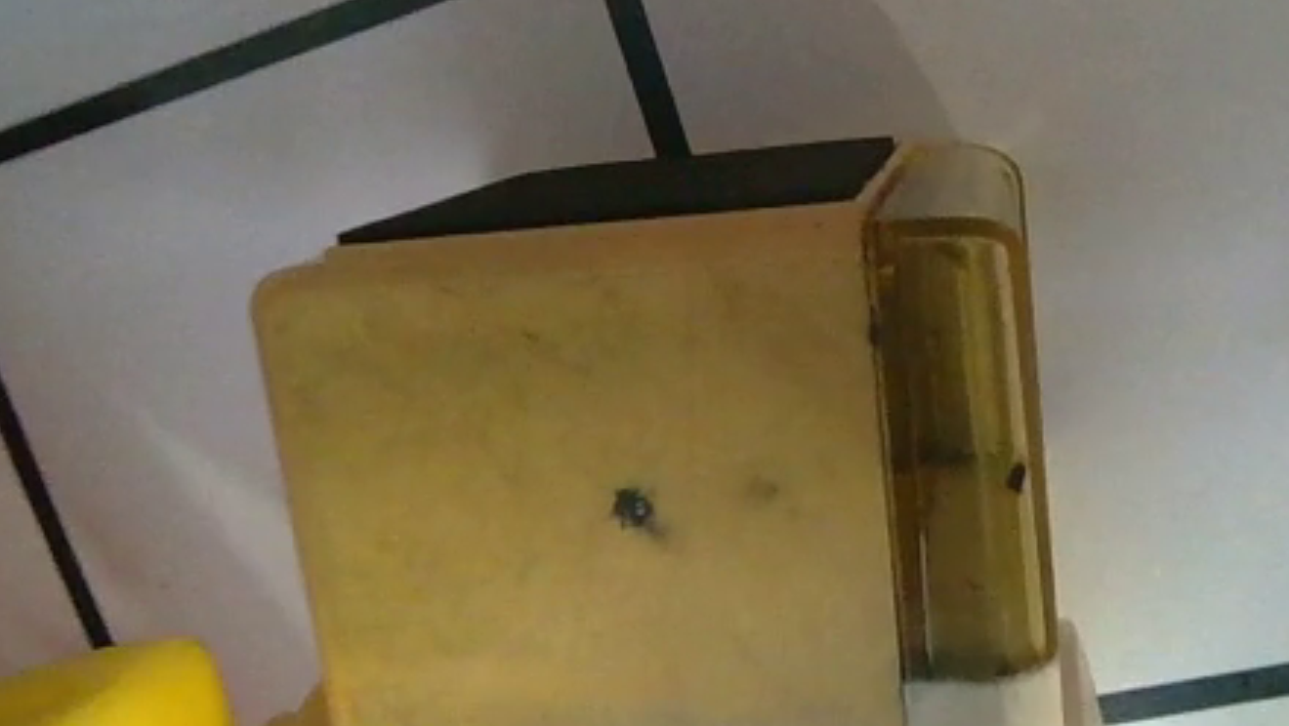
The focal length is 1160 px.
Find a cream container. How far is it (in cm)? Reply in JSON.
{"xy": [616, 578], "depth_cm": 8.5}
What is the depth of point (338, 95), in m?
0.134
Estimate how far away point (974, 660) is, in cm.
8.1
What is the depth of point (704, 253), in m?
0.080
